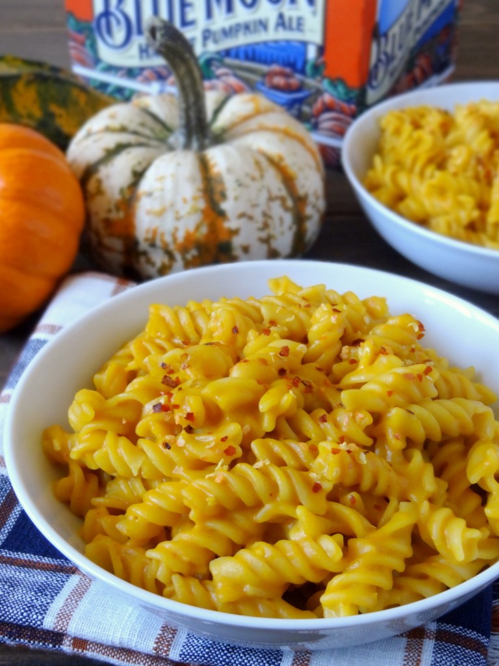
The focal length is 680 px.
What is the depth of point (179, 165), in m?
0.434
